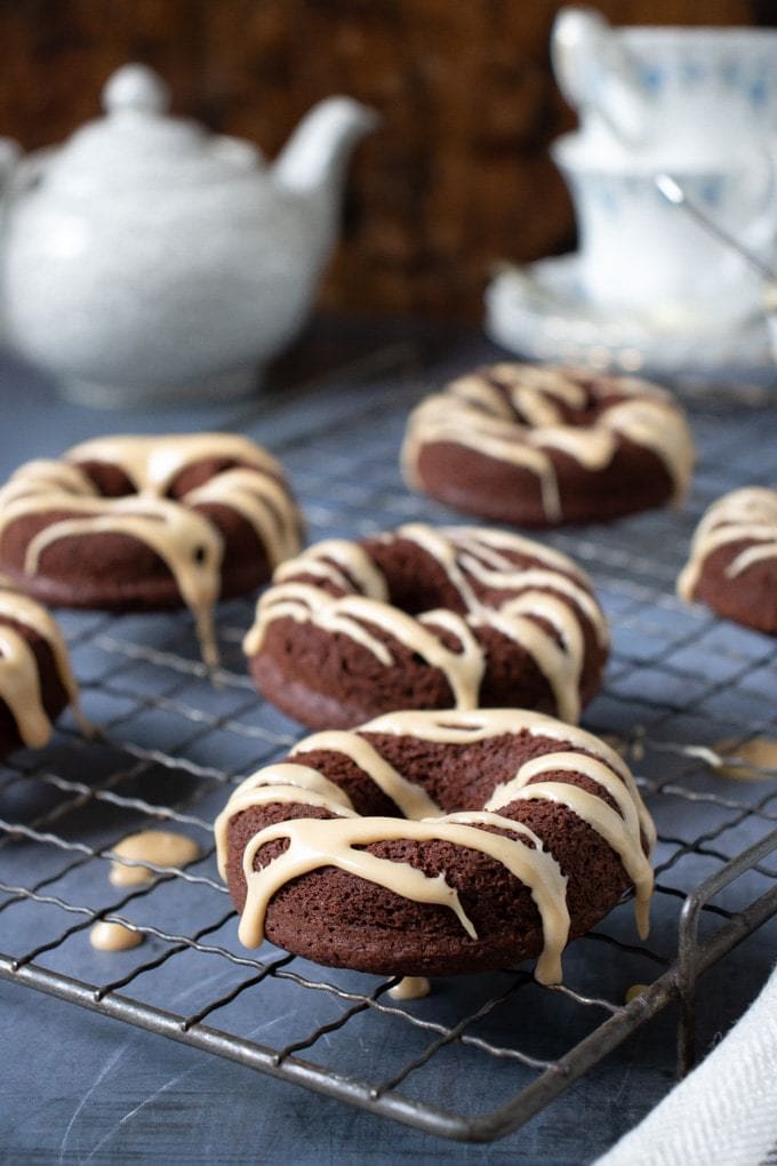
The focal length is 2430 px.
**Question:** Longest side of the teapot lid — how long? Roughly is fine.
**Answer:** 9 centimetres

**Question:** Roughly how far is the teapot spout at (322, 146) from the teapot lid at (143, 143) in the actual scene? Roughly is fine.
**Answer:** 9 centimetres

**Question:** depth from camera for the teapot lid
Roughly is fine.
**Answer:** 106 centimetres

